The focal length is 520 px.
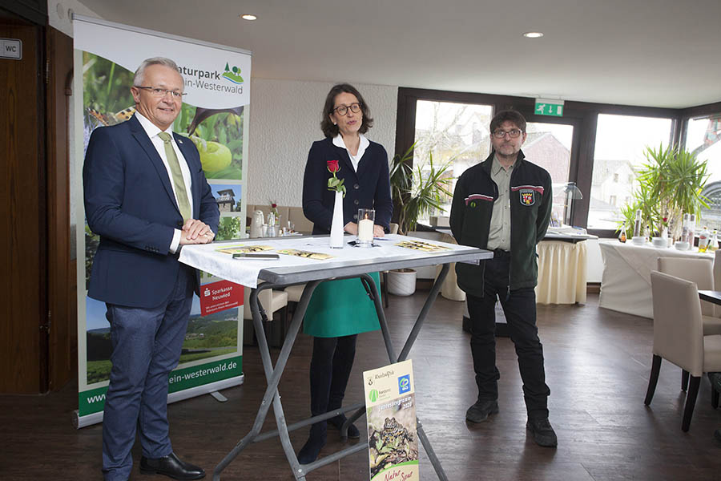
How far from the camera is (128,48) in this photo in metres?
2.50

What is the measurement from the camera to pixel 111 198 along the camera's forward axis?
6.03 feet

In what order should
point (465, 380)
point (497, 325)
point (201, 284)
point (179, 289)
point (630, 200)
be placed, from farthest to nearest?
point (630, 200), point (497, 325), point (465, 380), point (201, 284), point (179, 289)

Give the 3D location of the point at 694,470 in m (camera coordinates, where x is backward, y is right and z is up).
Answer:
(-2.47, 1.60, -1.10)

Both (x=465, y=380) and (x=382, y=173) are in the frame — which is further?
(x=465, y=380)

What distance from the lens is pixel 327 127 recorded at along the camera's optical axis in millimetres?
2391

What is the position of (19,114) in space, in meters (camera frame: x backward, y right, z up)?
(-2.83, -1.87, 0.69)

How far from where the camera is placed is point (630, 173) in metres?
7.17

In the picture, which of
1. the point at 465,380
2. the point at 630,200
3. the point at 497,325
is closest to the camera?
the point at 465,380

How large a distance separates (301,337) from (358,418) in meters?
1.85

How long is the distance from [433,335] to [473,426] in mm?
1815

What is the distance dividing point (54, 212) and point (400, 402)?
233cm

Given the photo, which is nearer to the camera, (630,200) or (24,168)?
(24,168)

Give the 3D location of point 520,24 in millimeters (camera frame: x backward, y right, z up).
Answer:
(-3805, 1178, 1592)

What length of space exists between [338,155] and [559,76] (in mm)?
4048

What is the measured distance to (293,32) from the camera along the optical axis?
432cm

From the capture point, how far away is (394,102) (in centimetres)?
658

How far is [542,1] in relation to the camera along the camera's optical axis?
10.8 ft

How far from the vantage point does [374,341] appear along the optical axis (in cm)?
432

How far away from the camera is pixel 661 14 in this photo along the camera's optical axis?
11.2ft

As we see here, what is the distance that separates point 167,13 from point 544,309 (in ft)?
15.7

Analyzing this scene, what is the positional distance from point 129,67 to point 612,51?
151 inches
